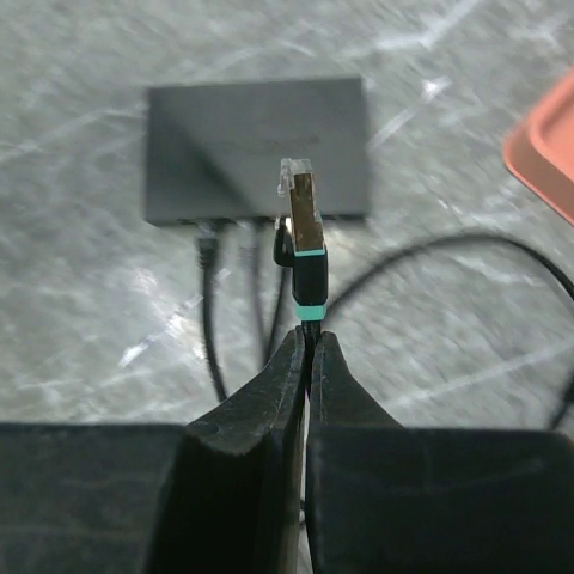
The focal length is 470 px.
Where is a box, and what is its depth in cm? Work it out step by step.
Pixel: (257, 144)
Edge pixels: (145, 155), (366, 148)
Apparent size = sqrt((366 - 145)^2 + (155 - 148)^2) = 221 px
Real size ≈ 15.8 cm
Distance from the camera = focal length * real size / apparent size = 470 * 15.8 / 221 = 33.6 cm
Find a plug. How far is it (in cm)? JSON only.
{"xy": [305, 213], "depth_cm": 11.8}
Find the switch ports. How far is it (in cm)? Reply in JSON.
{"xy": [250, 220], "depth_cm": 33.2}
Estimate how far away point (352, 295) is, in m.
0.342
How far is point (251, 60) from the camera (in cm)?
36.4
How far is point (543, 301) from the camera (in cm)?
33.4
